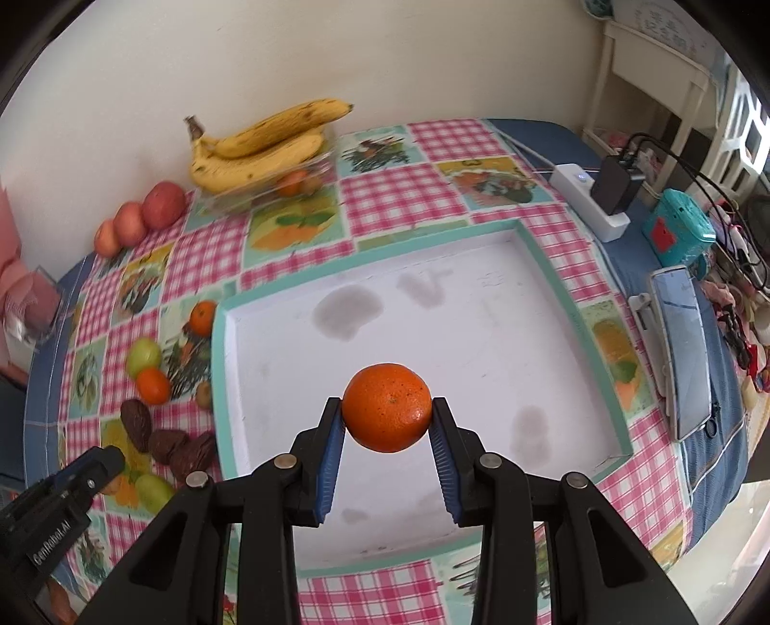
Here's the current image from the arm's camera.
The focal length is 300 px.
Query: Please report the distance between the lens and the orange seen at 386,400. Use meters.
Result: I'd say 0.105 m.
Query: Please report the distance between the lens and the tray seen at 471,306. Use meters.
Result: I'd say 0.244 m.
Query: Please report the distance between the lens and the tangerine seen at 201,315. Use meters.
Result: I'd say 0.243 m.
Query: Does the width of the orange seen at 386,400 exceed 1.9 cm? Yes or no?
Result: yes
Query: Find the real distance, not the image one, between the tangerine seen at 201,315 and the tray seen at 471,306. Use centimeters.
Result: Just about 24.8 cm.
